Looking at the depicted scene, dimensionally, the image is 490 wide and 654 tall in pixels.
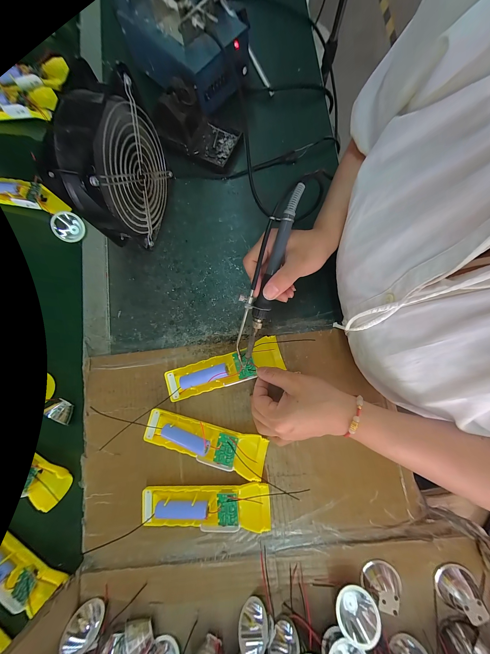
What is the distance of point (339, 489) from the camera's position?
0.28m

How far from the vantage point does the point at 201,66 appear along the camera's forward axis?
0.933 ft

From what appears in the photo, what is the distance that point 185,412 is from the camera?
0.995 ft

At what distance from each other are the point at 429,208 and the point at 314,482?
31.9cm

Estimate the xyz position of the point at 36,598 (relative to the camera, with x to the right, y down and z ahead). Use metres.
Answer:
(-0.248, 0.322, 0.260)

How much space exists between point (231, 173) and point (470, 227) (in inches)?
12.68

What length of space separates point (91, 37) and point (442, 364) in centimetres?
63.6

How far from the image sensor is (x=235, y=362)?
0.937 feet

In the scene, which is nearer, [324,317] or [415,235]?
[415,235]

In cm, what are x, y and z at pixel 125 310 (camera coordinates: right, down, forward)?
(-17.8, -2.4, 32.6)

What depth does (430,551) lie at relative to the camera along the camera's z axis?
0.25 meters

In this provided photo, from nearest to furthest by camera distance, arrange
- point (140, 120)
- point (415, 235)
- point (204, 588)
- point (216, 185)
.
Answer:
point (415, 235) → point (140, 120) → point (204, 588) → point (216, 185)

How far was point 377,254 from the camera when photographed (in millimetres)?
209

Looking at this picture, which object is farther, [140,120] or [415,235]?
[140,120]

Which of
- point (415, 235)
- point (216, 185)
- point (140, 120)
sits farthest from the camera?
point (216, 185)

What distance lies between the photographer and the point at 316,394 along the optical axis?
0.745ft

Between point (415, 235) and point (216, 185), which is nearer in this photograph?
point (415, 235)

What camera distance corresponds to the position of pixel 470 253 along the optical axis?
0.475ft

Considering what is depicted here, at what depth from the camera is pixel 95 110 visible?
0.662 ft

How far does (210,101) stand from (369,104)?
23.1cm

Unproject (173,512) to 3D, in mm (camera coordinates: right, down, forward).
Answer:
(-85, 221, 261)

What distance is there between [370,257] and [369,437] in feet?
0.57

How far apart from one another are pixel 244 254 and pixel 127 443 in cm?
31.9
